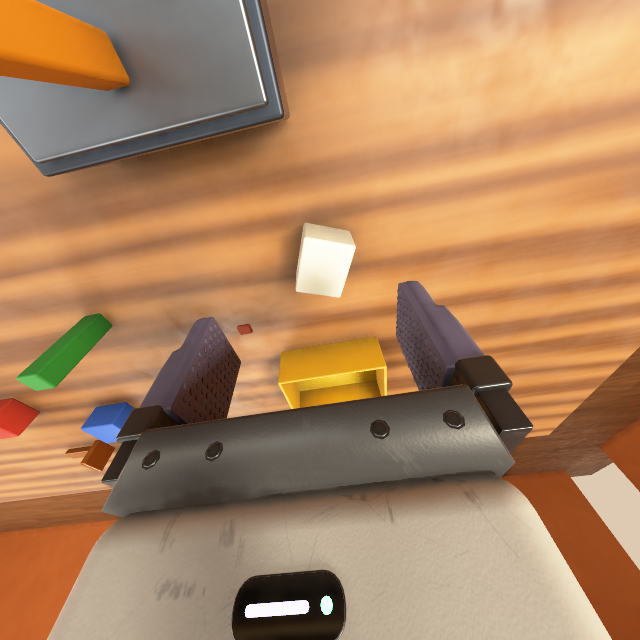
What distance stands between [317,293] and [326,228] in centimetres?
5.1

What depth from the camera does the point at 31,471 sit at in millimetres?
474

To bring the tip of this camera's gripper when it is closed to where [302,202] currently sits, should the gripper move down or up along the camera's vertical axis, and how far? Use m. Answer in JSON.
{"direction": "up", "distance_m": 0.092}

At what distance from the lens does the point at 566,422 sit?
2.179 m

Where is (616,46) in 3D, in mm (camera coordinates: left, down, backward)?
(-166, -153, -132)

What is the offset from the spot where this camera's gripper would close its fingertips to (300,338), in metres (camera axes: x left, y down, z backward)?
(0.017, 0.017, -0.137)

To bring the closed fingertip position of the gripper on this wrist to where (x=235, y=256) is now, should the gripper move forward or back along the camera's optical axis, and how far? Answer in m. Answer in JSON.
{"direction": "forward", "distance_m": 0.070}

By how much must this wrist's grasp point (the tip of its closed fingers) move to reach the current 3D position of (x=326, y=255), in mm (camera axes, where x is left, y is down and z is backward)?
(-10, -50, -39)

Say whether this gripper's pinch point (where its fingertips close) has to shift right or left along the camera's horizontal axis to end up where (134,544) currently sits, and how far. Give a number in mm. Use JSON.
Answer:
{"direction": "left", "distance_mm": 33}

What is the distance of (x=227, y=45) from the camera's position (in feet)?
0.284

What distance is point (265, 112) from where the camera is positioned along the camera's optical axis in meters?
0.102

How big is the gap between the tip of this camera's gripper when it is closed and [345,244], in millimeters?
71

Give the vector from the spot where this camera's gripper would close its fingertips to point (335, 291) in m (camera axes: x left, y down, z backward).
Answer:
(-0.018, -0.027, -0.060)

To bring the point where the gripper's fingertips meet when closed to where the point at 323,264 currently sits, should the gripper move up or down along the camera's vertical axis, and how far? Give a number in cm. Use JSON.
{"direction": "up", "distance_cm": 4.5}

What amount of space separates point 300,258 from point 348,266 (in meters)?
0.036

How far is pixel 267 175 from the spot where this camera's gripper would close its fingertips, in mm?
114

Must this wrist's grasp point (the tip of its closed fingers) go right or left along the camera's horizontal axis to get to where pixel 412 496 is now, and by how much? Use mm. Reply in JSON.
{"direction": "right", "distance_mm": 24}

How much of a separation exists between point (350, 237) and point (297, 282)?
0.053m

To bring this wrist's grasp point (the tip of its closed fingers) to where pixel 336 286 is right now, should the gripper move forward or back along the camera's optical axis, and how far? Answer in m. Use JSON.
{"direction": "forward", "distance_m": 0.057}

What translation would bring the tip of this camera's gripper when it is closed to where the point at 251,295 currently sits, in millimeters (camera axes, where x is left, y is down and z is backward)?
(61, -27, -96)
